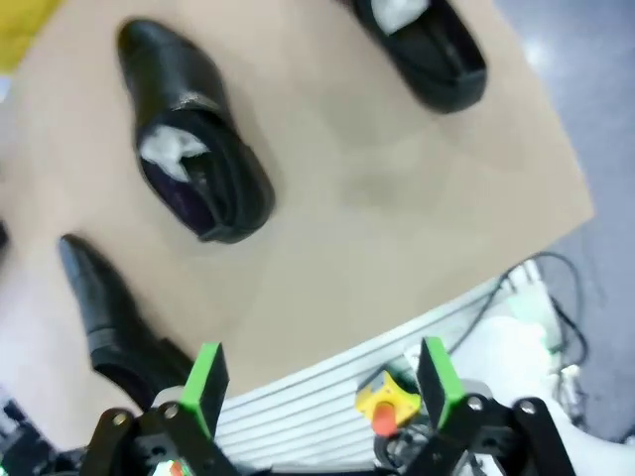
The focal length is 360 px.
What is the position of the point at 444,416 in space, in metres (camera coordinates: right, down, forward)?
(0.039, 0.052, 0.098)

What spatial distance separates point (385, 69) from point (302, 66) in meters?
0.080

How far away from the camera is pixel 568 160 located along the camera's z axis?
304 mm

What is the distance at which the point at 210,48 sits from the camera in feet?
1.060

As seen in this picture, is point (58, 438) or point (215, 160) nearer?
point (215, 160)

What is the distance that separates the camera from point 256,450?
26.73 inches

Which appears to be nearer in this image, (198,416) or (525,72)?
(198,416)

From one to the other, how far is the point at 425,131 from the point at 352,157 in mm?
74

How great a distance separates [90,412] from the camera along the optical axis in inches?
21.39

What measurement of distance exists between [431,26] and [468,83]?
0.285ft

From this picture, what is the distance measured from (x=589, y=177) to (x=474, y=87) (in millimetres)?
1241

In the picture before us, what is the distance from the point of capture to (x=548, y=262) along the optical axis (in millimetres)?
1171

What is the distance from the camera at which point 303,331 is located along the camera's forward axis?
1.332ft

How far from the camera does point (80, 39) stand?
333 millimetres

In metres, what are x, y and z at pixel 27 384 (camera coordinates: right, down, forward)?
(-0.653, 0.313, 0.575)

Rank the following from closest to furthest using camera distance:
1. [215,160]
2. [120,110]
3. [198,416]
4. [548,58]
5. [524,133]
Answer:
[198,416] < [215,160] < [524,133] < [120,110] < [548,58]

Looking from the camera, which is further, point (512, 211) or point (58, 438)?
point (58, 438)

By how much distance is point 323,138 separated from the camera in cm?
33.8

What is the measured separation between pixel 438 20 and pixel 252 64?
0.596 ft

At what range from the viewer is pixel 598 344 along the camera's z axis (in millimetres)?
1221

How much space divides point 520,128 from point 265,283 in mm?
315

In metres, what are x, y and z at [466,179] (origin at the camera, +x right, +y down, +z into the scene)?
(0.146, -0.064, 0.328)

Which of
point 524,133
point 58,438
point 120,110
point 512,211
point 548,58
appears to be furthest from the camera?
point 548,58
